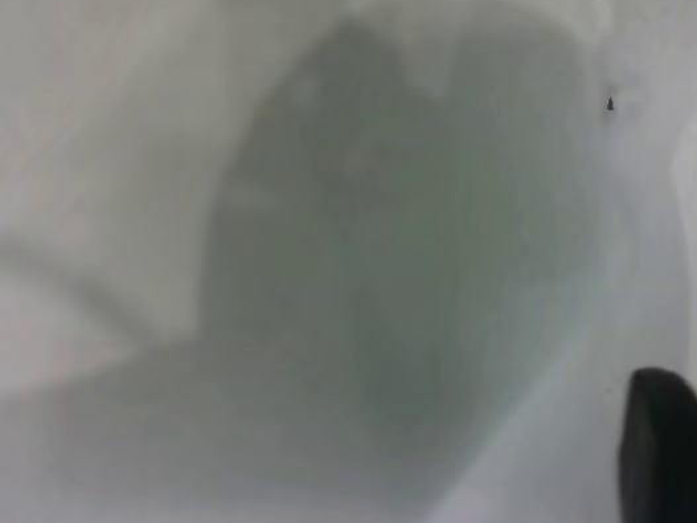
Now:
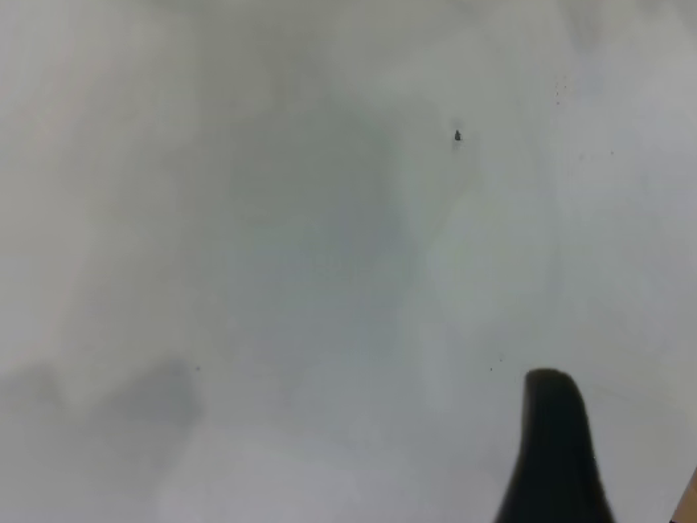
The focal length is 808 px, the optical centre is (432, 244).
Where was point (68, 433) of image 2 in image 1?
[149, 467]
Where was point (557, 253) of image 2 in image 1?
out of view
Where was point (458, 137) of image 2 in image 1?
[610, 106]
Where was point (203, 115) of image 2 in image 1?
[334, 53]
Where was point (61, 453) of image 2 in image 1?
[139, 494]
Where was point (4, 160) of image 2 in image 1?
[87, 91]
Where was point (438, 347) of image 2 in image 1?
[571, 362]
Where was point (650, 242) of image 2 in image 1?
out of view
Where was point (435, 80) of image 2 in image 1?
[590, 32]
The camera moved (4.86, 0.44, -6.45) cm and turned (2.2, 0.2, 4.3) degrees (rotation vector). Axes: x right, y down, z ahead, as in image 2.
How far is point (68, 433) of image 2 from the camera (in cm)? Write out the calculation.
In image 1: (149, 467)
Lens distortion: small
With the camera's turn undone = (149, 467) rotated by (-2.2, -0.2, -4.3) degrees = (161, 522)
Disparity in x = 161 - 68 = 93 px
Pixels from centre = 161 - 432 = -271 px
Depth = (focal length * move right - pixels from centre * move ahead) / disparity = (808 * 4.86 - (-271) * (-6.45)) / 93 = (3926.88 - 1747.95) / 93 = 2178.93 / 93 = 23.4 cm
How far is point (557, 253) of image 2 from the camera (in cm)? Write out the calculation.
In image 1: out of view, so can't triangulate
Estimated depth ≈ 40.9 cm
